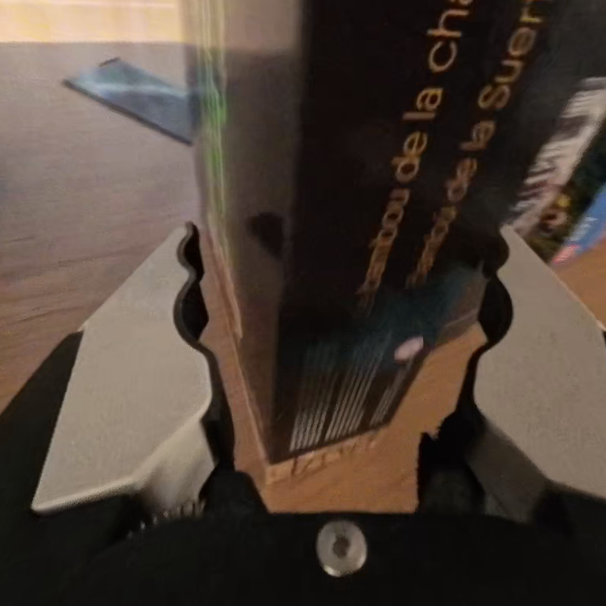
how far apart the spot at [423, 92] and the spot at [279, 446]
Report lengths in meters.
Approximately 0.139 metres.
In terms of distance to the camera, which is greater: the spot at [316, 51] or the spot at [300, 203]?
The spot at [300, 203].
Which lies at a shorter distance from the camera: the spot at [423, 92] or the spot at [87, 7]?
The spot at [423, 92].
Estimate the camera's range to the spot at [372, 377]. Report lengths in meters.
Approximately 0.146 metres.
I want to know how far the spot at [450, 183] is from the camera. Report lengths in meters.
Approximately 0.087 metres.
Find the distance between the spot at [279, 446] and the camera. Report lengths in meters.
Approximately 0.168 metres.
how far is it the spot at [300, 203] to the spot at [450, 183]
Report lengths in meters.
Approximately 0.036 metres.
